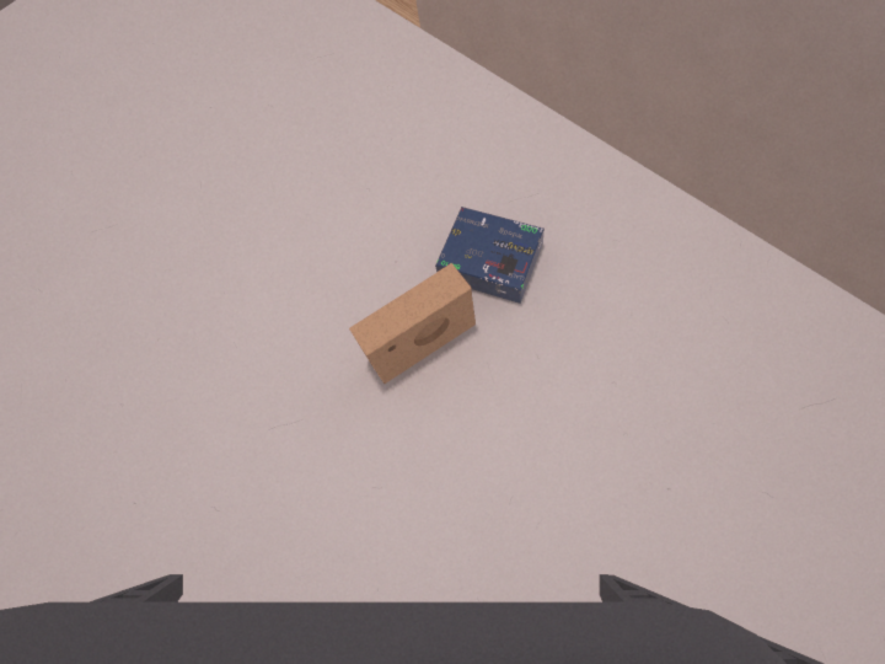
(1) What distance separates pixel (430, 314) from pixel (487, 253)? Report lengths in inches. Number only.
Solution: 2.9
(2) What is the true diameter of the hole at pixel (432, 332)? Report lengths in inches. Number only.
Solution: 1.0
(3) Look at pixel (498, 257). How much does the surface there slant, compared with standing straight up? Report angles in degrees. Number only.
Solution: 90
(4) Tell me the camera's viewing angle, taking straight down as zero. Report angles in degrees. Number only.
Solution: 24
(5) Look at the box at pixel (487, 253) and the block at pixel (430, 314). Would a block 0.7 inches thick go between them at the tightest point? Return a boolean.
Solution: False
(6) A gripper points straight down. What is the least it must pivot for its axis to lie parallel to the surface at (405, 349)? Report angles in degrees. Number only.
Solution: 0
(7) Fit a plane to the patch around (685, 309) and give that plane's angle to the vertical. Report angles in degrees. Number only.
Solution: 90
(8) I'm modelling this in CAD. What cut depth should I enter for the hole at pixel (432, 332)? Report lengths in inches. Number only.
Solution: 0.2
